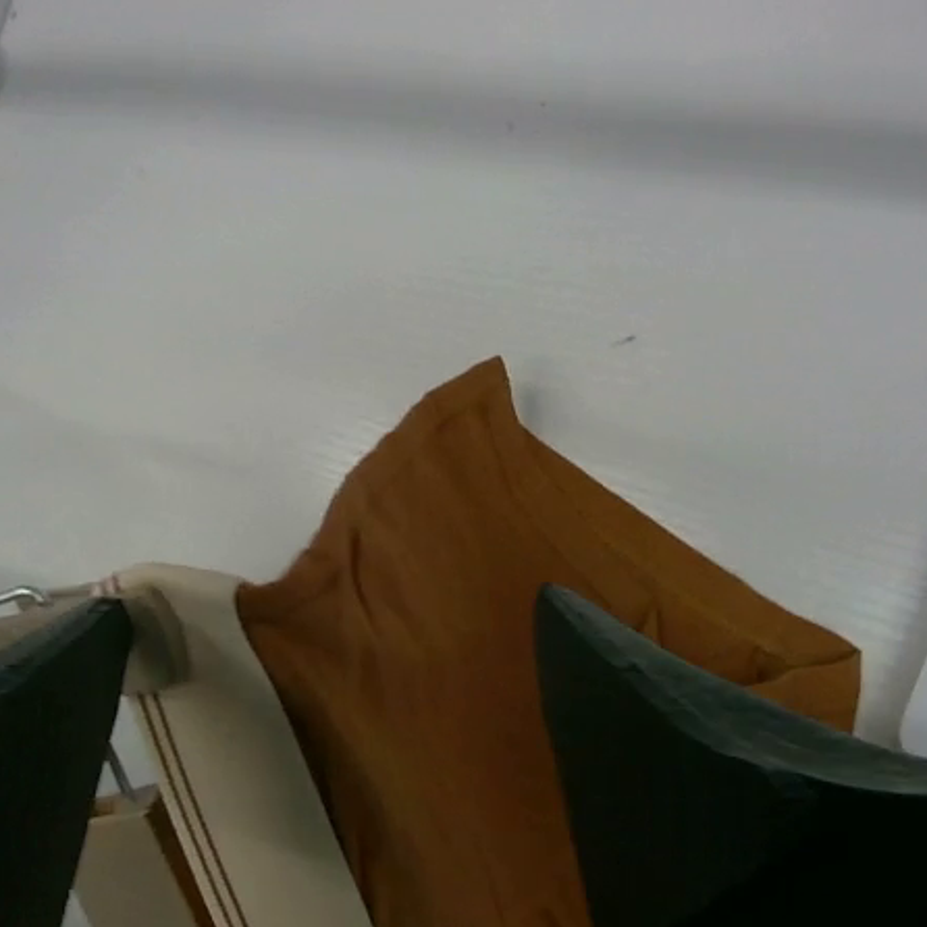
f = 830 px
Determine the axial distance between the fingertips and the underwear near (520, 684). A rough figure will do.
5 cm
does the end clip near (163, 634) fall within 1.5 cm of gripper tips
no
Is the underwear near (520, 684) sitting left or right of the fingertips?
right
